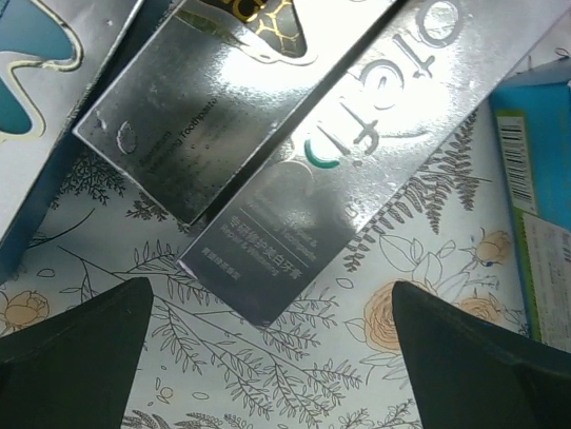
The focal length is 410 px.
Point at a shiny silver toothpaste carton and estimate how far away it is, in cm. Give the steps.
Pixel: (445, 52)
Edges: (338, 83), (422, 161)
Span in the image = sqrt((422 - 338)**2 + (161 - 83)**2) = 115 px
Actual span ~ 4.0 cm
Distance from the camera = focal length * actual span / span in the image = 410 * 4.0 / 115 = 14.3 cm
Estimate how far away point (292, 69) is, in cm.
12.7
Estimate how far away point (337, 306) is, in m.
0.199
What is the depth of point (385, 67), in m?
0.134
